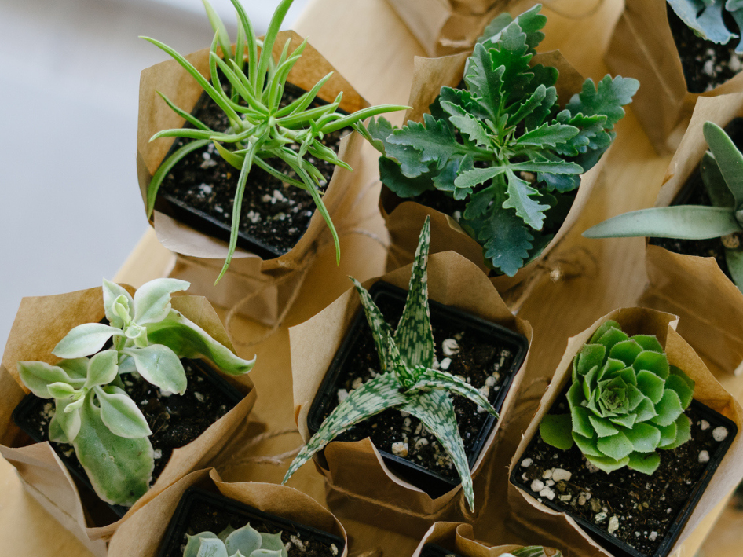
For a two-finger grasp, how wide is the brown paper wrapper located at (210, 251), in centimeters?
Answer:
Roughly 8.0 cm
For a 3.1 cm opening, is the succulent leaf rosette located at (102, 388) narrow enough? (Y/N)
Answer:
N
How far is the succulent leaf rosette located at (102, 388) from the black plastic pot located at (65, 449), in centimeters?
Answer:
Roughly 3.4 cm
